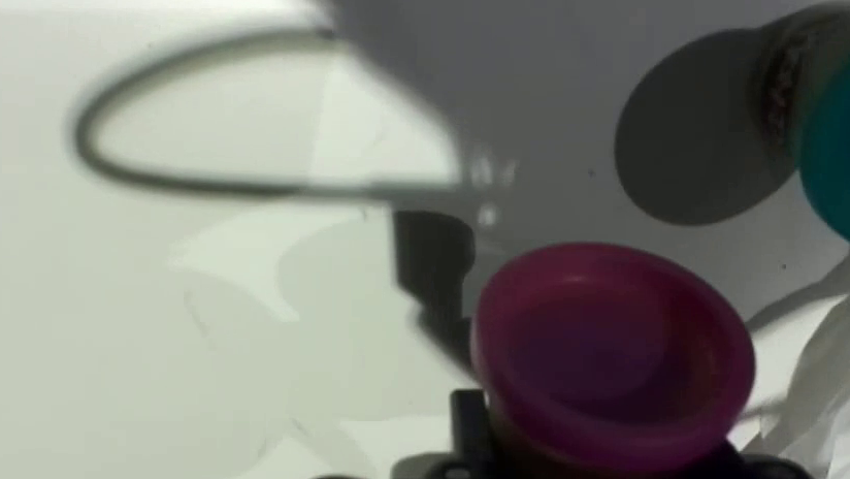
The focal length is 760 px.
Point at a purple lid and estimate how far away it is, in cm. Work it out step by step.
Location: (612, 342)
Opposite edges: (474, 318), (748, 396)
Size in the image = √((748 − 474)² + (396 − 318)²) = 285 px
Real size ≈ 5.0 cm
Distance = focal length × real size / size in the image = 760 × 5.0 / 285 = 13.3 cm
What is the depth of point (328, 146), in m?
0.213
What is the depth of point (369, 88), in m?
0.206
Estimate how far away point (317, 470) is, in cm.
27.8
